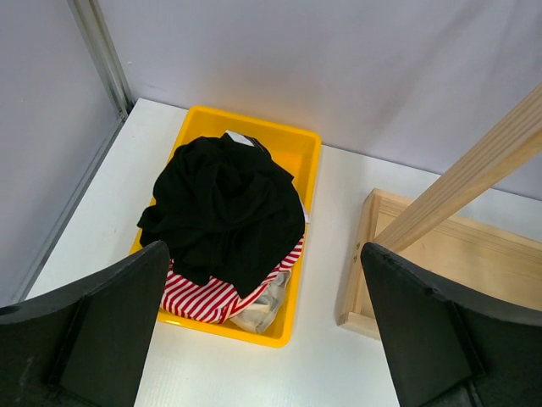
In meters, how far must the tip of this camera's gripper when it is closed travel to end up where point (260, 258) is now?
0.273

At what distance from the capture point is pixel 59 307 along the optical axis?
0.073 metres

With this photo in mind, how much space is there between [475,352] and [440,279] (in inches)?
1.25

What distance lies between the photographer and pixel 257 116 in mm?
639

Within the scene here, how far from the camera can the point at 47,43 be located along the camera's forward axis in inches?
17.87

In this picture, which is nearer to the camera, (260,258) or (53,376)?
(53,376)

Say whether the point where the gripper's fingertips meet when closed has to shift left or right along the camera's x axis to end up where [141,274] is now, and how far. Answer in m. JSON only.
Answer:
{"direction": "left", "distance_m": 0.043}

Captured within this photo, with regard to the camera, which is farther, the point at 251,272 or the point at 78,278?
the point at 78,278

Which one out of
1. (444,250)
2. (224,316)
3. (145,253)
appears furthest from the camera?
(444,250)

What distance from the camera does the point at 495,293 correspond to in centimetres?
56.5

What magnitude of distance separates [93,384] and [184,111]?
0.645 m

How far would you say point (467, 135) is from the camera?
565 mm

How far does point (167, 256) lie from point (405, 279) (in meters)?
0.096

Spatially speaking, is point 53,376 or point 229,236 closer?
point 53,376

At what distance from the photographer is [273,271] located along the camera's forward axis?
1.447 feet

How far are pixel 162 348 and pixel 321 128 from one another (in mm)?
462

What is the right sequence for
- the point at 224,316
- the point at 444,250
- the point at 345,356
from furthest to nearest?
the point at 444,250
the point at 345,356
the point at 224,316

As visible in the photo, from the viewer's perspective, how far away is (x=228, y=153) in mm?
460

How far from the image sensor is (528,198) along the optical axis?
672mm

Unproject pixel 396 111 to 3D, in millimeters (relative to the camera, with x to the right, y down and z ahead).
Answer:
(209, -160, 553)

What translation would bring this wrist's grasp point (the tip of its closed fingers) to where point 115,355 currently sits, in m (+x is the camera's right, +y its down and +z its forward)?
(-0.043, 0.024, -0.055)

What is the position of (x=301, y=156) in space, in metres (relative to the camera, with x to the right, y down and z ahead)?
(0.057, -0.097, 0.638)

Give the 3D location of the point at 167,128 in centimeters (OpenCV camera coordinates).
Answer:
(-20.6, -15.3, 64.5)

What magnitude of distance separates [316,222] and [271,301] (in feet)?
0.554

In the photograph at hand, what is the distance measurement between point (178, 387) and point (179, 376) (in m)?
0.015

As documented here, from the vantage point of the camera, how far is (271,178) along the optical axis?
423 millimetres

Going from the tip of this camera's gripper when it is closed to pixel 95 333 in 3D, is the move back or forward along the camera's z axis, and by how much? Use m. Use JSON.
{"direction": "back", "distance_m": 0.066}
